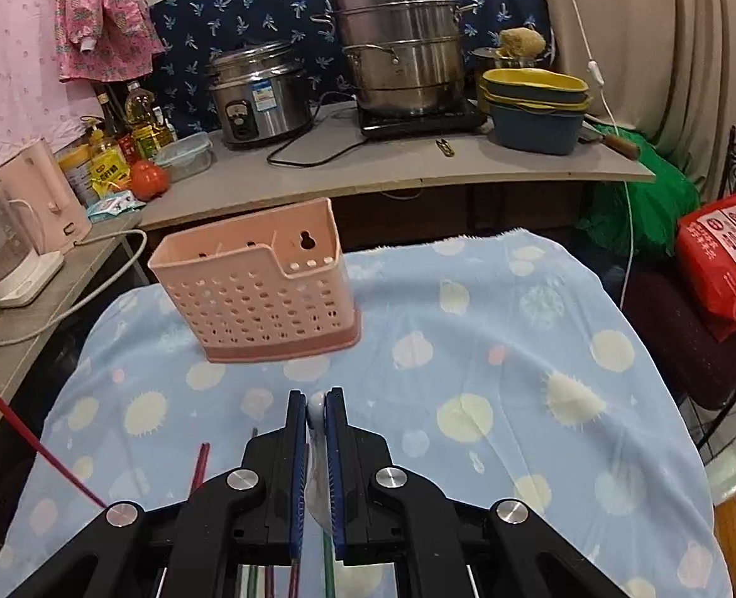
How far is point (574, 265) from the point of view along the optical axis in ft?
1.402

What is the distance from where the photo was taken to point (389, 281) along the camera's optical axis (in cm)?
45.6

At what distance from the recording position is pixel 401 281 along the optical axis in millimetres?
454

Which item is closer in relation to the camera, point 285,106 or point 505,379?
point 505,379

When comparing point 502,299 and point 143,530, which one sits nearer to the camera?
point 143,530

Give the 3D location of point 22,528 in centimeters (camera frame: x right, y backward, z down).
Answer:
(-38.2, -24.8, 26.5)

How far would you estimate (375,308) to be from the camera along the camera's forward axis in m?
0.453

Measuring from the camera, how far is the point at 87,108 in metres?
0.875

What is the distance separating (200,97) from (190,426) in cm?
116.2

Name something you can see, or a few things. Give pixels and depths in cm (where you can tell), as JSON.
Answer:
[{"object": "white spoon", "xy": [315, 404]}, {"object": "table", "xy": [533, 450], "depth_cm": 29.2}]

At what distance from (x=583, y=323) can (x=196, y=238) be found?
0.428 m

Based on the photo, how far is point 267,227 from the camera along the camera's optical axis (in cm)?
38.6

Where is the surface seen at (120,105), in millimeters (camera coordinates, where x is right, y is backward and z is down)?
(-779, -966, -645)

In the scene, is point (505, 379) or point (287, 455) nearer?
point (287, 455)

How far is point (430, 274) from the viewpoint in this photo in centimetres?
44.6

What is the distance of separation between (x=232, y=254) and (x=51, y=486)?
354mm

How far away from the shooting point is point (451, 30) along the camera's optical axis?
67.2 centimetres

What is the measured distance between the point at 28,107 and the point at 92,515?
3.613ft
